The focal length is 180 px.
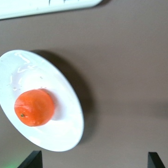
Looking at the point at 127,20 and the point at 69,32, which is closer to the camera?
the point at 127,20

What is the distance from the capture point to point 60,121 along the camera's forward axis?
368 mm

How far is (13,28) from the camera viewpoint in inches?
14.15

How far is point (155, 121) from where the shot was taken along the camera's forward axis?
0.898ft

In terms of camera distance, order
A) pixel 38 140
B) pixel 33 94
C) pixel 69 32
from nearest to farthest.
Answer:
1. pixel 69 32
2. pixel 33 94
3. pixel 38 140

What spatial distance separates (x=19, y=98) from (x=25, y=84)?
0.176 ft

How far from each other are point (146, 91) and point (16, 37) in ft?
0.870

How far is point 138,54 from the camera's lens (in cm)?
24.9

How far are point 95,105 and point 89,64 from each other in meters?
0.078

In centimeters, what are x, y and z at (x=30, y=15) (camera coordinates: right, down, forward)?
(-9.0, -11.8, 32.6)

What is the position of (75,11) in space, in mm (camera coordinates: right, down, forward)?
(-11, -108, 277)

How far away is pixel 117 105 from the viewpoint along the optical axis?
301 mm

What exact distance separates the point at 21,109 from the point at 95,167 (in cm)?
20.5

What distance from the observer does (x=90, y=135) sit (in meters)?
0.364

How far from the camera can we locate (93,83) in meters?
0.310

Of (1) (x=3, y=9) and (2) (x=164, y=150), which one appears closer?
(2) (x=164, y=150)

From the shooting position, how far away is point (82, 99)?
0.339 meters
